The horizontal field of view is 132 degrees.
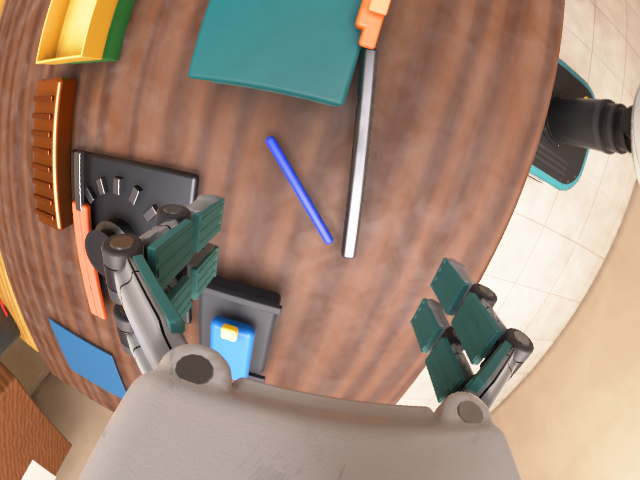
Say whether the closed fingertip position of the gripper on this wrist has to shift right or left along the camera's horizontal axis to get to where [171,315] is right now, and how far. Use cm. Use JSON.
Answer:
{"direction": "left", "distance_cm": 3.9}

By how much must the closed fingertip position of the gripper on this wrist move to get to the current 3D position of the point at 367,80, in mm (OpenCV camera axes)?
(40, -161, 75)

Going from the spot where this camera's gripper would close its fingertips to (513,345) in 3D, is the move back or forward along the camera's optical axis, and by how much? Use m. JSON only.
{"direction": "back", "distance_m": 0.068}

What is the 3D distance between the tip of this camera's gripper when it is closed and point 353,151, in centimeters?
14.7

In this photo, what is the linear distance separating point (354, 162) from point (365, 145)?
2.0 centimetres

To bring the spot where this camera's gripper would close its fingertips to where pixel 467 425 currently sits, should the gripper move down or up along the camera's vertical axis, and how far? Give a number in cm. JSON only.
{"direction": "down", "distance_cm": 2.7}

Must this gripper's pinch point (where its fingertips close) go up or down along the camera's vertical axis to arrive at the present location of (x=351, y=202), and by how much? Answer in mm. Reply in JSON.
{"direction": "up", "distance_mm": 52}

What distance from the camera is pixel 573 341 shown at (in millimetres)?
1153

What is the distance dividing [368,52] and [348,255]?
0.207 m

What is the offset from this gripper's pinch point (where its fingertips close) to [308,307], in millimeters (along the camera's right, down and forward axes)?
(-18, 71, 197)

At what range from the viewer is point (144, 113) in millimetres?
252

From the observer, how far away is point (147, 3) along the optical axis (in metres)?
0.195

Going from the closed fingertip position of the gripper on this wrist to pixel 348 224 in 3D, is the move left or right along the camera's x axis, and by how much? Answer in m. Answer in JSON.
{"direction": "right", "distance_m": 0.025}

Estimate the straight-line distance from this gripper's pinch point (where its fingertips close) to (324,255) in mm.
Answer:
166

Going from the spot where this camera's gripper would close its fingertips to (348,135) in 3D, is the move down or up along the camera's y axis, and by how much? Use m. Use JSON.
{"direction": "up", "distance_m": 0.118}

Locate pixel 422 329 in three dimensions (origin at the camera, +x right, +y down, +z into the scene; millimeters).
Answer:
(57, 50, 142)

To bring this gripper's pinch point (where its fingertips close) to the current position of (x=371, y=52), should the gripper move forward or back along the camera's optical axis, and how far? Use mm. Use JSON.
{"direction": "forward", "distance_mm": 63}

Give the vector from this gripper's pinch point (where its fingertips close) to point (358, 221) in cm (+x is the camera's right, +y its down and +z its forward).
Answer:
(3.5, -3.3, 13.2)

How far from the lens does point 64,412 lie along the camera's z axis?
43.55 inches
